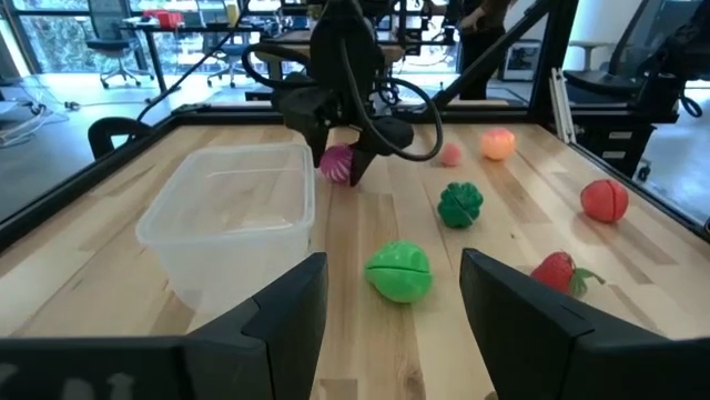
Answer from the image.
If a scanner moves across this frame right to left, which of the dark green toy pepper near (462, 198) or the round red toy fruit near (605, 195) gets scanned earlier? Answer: the round red toy fruit
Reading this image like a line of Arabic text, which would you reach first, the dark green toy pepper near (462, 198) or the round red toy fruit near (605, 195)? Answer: the round red toy fruit
